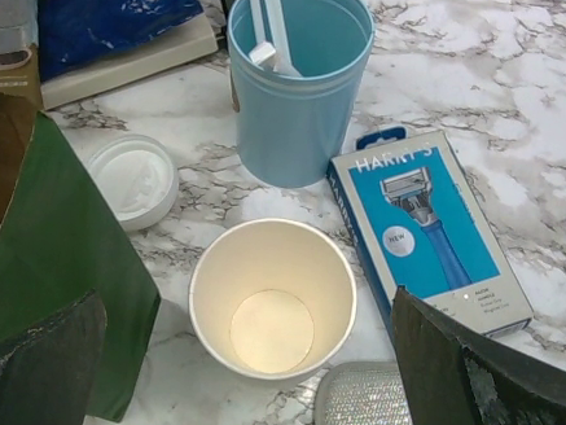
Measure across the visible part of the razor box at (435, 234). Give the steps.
Physical size ≈ 11.7 cm
Edge pixels: (361, 264), (483, 216)
Size in the image = √((483 − 361)² + (264 − 216)²) = 131 px
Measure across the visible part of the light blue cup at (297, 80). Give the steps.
Physical size ≈ 9.5 cm
Edge pixels: (233, 80), (359, 80)
Size in the image = 359 − 233 = 126 px
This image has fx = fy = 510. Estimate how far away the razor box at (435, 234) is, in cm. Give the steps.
Depth = focal length × physical size ÷ size in the image = 510 × 11.7 ÷ 131 = 45.5 cm
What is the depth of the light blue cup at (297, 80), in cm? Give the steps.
Depth = focal length × physical size ÷ size in the image = 510 × 9.5 ÷ 126 = 38.5 cm
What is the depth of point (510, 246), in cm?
47.3
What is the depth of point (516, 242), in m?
0.474
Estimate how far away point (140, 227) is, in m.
0.457
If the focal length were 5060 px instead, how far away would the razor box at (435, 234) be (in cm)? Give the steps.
Depth = focal length × physical size ÷ size in the image = 5060 × 11.7 ÷ 131 = 451.9 cm
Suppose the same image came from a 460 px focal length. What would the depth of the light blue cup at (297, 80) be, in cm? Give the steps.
Depth = focal length × physical size ÷ size in the image = 460 × 9.5 ÷ 126 = 34.7 cm
